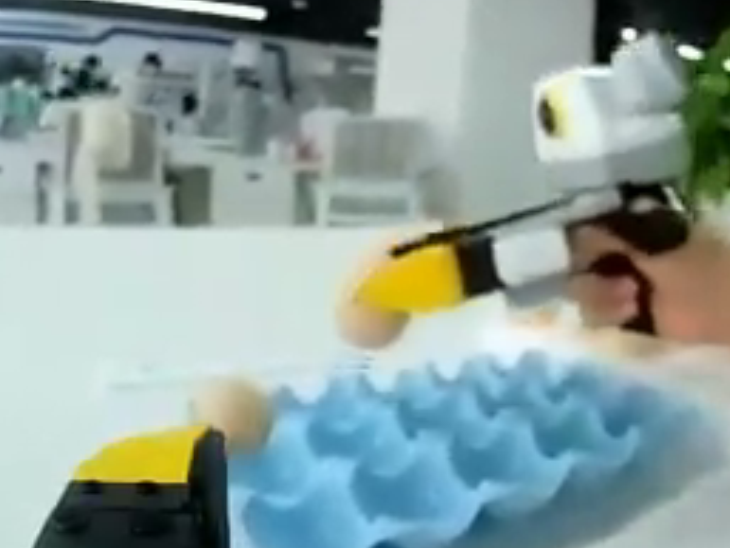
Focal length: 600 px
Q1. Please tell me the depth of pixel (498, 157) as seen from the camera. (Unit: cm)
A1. 344.0

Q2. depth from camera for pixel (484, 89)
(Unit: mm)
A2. 3313

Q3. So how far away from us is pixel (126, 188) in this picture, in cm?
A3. 213.8

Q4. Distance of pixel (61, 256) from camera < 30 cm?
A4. No.

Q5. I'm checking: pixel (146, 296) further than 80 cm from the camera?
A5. No.

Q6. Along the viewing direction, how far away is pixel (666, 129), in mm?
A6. 271

